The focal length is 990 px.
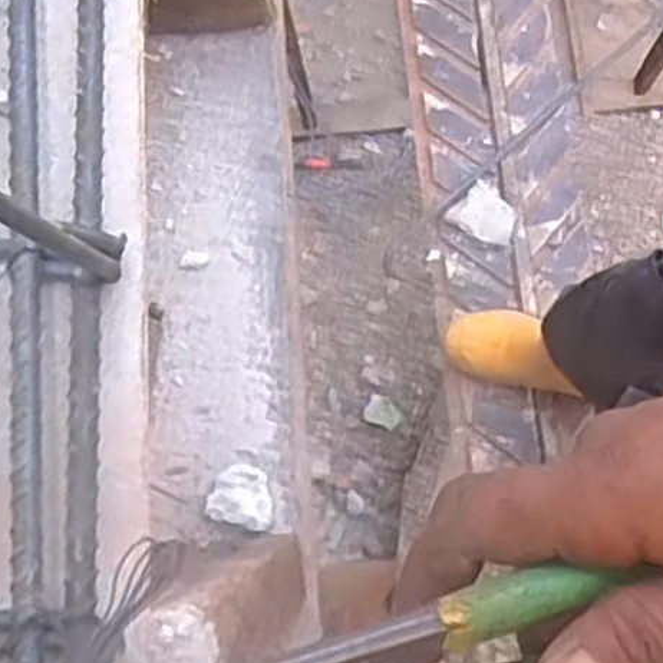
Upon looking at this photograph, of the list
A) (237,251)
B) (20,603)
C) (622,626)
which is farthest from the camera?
(237,251)

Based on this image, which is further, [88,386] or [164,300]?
[164,300]

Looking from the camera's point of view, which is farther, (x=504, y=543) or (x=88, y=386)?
(x=88, y=386)

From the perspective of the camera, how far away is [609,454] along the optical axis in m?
0.247

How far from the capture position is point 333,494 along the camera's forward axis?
2.957m

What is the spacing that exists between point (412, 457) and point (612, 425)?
2685mm

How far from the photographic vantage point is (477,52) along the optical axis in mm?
1452

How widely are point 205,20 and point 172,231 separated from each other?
0.506 ft

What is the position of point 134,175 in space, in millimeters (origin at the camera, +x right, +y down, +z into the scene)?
(-87, -70, 448)

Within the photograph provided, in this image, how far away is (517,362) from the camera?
1.295 meters

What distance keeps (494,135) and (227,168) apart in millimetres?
791

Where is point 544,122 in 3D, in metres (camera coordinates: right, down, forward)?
(0.314, -0.306, 1.415)

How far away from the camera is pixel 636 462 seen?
0.241 metres

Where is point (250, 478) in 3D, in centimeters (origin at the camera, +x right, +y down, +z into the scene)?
(-5.1, 9.3, 67.9)

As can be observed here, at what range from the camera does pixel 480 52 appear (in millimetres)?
1450

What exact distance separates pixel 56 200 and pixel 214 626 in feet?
0.631

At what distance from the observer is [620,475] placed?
9.49 inches

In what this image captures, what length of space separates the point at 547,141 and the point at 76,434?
112.6 cm

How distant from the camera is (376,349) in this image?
2954mm

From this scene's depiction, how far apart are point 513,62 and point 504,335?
44.3cm

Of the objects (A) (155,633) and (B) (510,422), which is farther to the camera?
(B) (510,422)

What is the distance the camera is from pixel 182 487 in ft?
2.282

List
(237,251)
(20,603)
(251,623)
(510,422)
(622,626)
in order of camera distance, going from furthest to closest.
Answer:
(510,422), (237,251), (251,623), (20,603), (622,626)
